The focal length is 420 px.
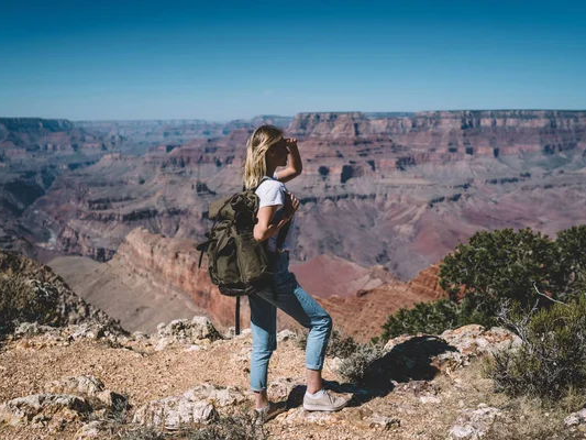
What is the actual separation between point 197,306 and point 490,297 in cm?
2707

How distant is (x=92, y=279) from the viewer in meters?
43.6

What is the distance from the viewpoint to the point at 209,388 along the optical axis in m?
4.10

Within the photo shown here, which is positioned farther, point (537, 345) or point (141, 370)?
point (141, 370)

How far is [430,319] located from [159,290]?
31.8m

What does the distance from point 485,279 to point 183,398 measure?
9895 millimetres

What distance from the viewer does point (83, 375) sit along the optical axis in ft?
14.8

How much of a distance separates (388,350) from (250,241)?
2.95 m

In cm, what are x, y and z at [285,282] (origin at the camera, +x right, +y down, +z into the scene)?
(-6, 48, 326)

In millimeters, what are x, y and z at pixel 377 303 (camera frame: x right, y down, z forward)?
(4326, 4268, 21769)

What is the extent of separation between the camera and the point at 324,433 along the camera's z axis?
3332 mm

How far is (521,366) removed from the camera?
3612mm

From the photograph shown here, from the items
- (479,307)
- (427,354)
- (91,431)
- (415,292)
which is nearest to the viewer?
(91,431)

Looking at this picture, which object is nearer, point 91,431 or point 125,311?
point 91,431

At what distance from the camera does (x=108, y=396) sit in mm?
4125

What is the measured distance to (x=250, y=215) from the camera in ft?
10.2

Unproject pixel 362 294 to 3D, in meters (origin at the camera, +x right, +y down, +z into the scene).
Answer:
(3.91, 4.22, 24.04)

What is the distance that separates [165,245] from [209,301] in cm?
1197

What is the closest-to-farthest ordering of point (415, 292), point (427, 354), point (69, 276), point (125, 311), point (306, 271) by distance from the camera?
1. point (427, 354)
2. point (415, 292)
3. point (125, 311)
4. point (69, 276)
5. point (306, 271)

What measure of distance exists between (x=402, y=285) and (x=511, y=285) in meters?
12.6

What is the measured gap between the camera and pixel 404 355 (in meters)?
4.83

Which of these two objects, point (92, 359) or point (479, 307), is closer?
point (92, 359)

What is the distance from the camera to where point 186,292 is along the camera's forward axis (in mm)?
37028
